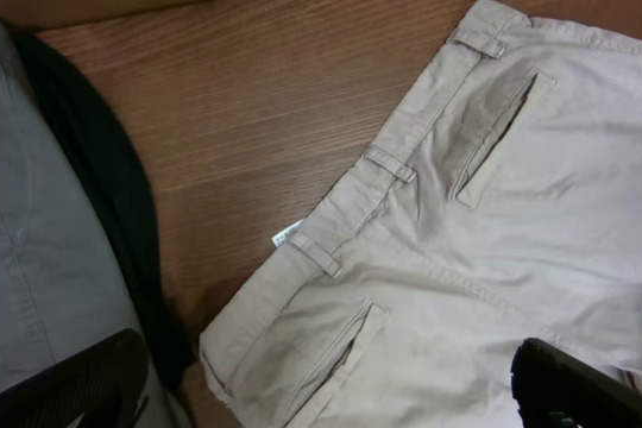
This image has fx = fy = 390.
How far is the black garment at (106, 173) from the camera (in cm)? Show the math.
Physical size ≈ 29.1 cm
Endpoints: (50, 48), (190, 361)
Size in the image = √((190 - 50)² + (361 - 48)²) = 343 px
Depth = focal length × physical size / size in the image = 390 × 29.1 / 343 = 33.1 cm
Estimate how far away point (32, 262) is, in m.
0.293
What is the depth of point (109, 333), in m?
0.292
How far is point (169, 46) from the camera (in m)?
0.349
